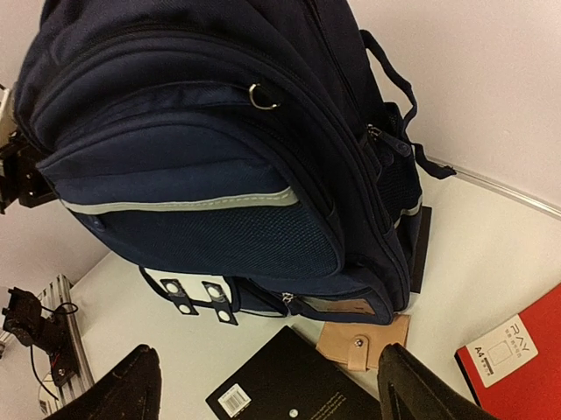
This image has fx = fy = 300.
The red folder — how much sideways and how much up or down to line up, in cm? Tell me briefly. Slide 23.5 cm right and 17.3 cm down.
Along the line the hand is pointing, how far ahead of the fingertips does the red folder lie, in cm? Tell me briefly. About 9.0 cm along the axis.
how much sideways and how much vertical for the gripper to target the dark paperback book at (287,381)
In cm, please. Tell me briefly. That's 1.4 cm right and 24.2 cm down.
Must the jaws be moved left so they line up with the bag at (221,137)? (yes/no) Yes.
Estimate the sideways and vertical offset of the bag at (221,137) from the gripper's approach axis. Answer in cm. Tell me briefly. Move the gripper 2.5 cm left and 5.9 cm up.
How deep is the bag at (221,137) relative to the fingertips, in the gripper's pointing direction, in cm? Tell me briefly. Looks like 6.9 cm.
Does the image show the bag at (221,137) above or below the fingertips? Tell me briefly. In the image, the bag at (221,137) is above the fingertips.
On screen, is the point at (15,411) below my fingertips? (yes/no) Yes.
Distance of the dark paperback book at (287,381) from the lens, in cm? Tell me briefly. 32.6 cm, roughly.
